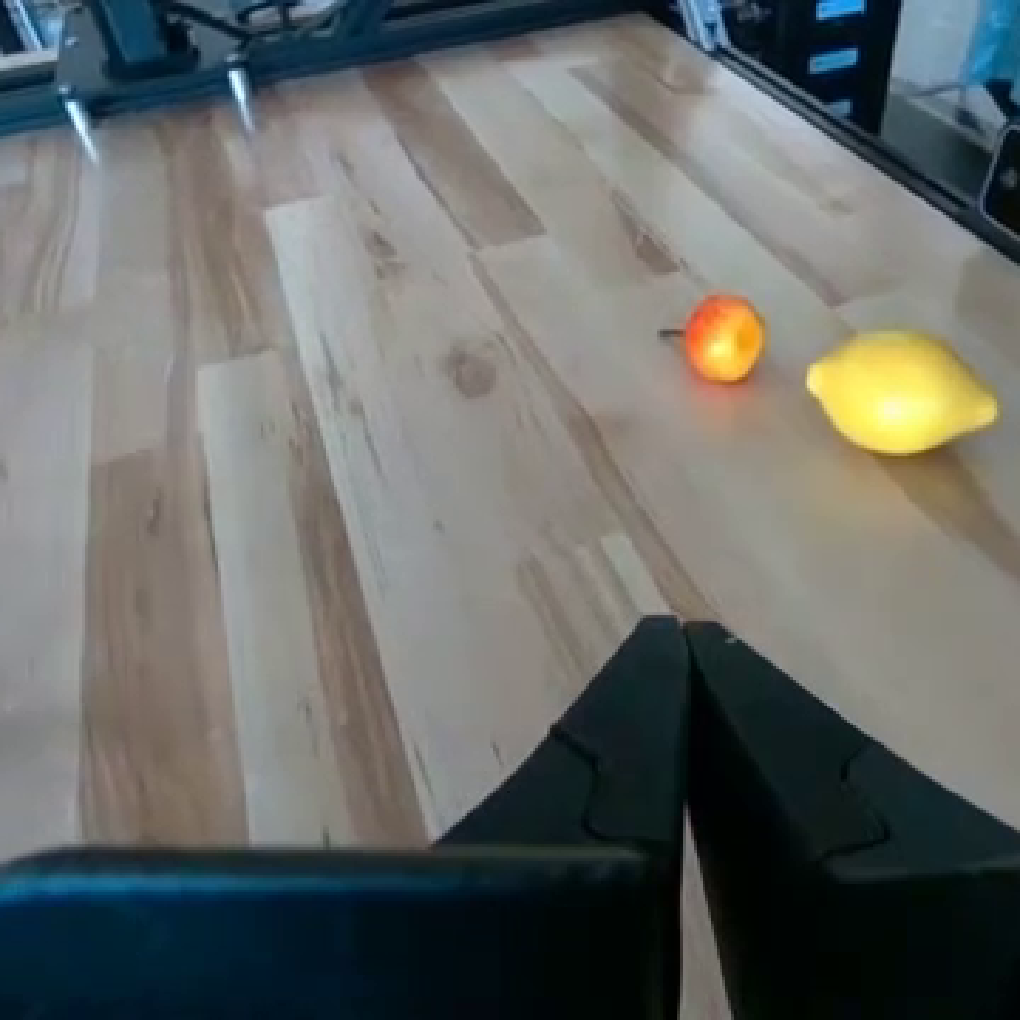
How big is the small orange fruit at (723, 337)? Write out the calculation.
True size ~ 3.3 cm
Endpoints: (723, 296), (723, 381)
Size in the image = 381 - 296 = 85 px
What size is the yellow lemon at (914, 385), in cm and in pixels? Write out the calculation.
True size ~ 4.6 cm
Endpoints: (842, 434), (957, 357)
Size in the image = sqrt((957 - 842)**2 + (434 - 357)**2) = 138 px
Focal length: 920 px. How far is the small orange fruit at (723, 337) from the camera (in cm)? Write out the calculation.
Depth = focal length * true size / size in the image = 920 * 3.3 / 85 = 35.7 cm
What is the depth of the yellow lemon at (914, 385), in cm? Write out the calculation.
Depth = focal length * true size / size in the image = 920 * 4.6 / 138 = 30.7 cm
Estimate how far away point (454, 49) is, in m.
0.686
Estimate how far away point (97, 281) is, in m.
0.464
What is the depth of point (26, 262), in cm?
48.4
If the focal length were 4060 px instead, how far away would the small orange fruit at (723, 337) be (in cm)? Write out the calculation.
Depth = focal length * true size / size in the image = 4060 * 3.3 / 85 = 157.6 cm
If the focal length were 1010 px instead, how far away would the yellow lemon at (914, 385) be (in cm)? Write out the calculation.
Depth = focal length * true size / size in the image = 1010 * 4.6 / 138 = 33.7 cm
